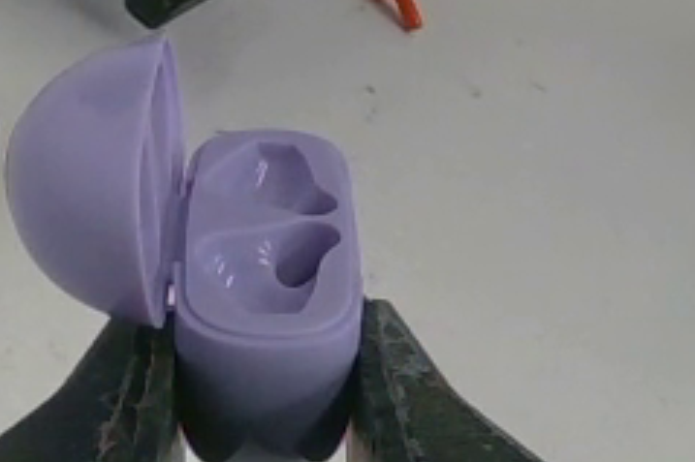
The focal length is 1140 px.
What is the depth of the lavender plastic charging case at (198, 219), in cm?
12.5
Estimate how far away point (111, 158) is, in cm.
11.8
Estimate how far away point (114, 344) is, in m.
0.123
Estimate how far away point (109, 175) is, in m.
0.117
